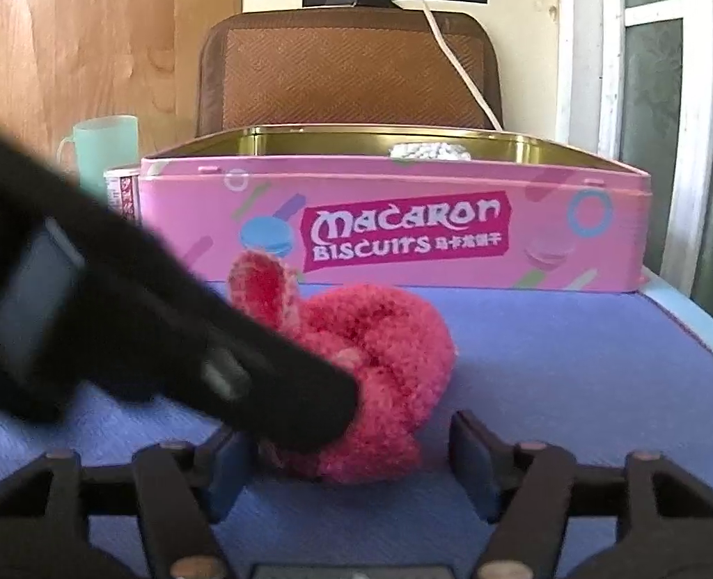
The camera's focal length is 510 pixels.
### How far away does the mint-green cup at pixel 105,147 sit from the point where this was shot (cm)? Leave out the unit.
50.0

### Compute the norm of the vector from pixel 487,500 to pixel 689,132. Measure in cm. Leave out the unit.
39.0

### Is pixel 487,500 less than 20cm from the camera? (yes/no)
Yes.

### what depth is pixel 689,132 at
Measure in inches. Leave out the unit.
13.5

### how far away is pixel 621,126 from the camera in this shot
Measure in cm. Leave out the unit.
53.5

